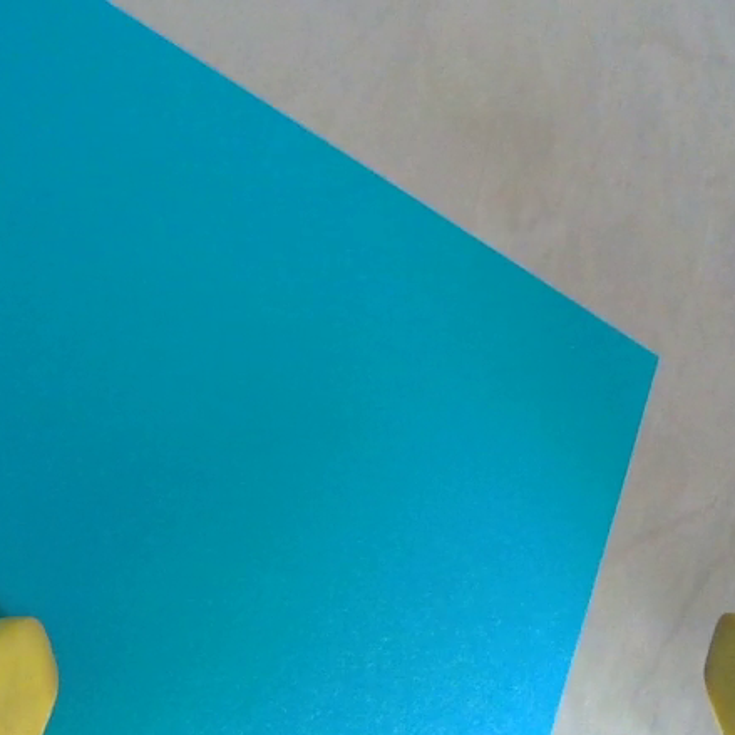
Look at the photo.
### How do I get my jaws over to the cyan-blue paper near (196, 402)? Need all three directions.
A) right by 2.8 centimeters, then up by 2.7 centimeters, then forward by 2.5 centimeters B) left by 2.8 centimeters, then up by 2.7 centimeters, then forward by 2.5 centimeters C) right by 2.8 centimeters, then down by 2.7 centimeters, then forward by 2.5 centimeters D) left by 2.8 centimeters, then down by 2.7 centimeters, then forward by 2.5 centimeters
B

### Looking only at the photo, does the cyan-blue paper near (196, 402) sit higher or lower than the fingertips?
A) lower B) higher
B

